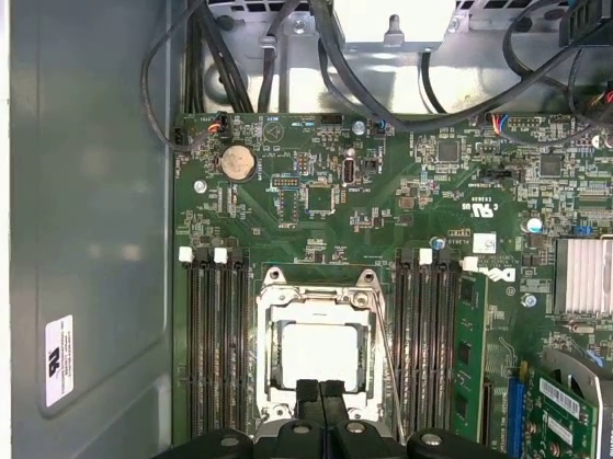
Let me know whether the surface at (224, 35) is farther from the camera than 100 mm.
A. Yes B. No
A. Yes
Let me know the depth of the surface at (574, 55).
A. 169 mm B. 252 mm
B. 252 mm
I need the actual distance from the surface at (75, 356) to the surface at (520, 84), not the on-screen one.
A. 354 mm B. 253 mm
B. 253 mm
